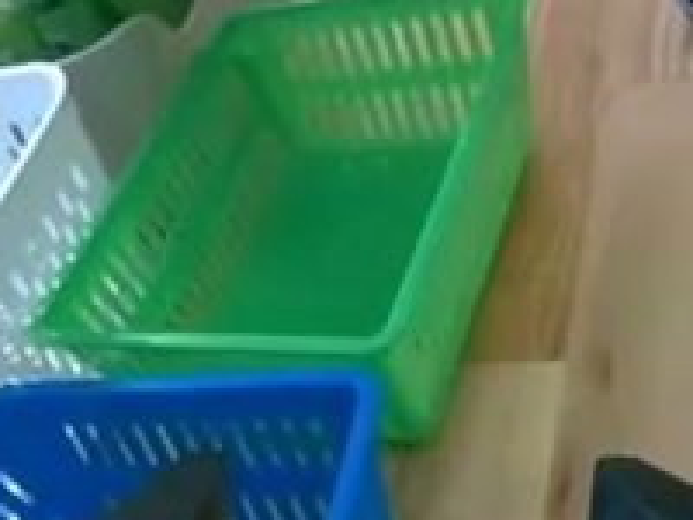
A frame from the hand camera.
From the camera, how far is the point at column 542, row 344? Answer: It's roughly 314 millimeters from the lens.
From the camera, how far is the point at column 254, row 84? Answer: It's roughly 402 millimeters from the lens.
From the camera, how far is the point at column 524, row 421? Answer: It's roughly 297 millimeters from the lens.
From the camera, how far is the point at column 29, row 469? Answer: It's roughly 289 millimeters from the lens.
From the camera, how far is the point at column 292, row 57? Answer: It's roughly 394 millimeters from the lens.
